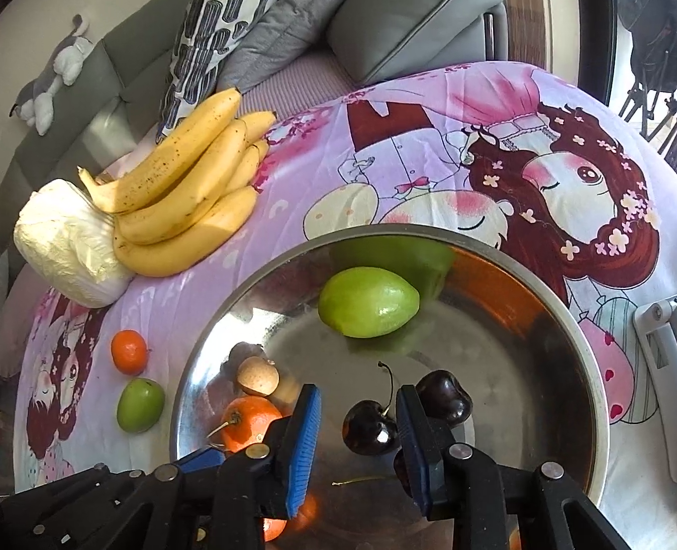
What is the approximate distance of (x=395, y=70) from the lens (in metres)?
0.35

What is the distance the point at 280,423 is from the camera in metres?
0.10

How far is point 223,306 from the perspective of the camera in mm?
189

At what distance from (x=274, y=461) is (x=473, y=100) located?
13.53 inches

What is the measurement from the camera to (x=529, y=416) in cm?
11.9

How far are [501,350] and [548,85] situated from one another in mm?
324

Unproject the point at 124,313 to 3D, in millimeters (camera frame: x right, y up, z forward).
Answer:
(-234, -35, 277)

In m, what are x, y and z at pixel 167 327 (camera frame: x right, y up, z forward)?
(-0.154, -0.042, 0.244)

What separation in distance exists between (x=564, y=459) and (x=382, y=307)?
0.396 ft

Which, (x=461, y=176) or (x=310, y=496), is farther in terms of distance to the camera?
(x=461, y=176)

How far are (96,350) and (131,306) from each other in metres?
0.09

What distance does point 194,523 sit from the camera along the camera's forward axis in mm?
55

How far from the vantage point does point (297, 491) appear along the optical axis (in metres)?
0.07

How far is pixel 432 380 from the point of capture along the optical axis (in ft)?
0.43

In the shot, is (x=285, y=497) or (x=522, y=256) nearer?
(x=285, y=497)

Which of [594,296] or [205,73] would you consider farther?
[205,73]

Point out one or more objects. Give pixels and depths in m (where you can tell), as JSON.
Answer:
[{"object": "dark cherry", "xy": [370, 431], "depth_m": 0.130}, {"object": "green fruit", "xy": [370, 302], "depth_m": 0.156}, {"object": "white stand", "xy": [669, 384]}]

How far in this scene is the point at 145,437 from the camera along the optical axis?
19.5 centimetres
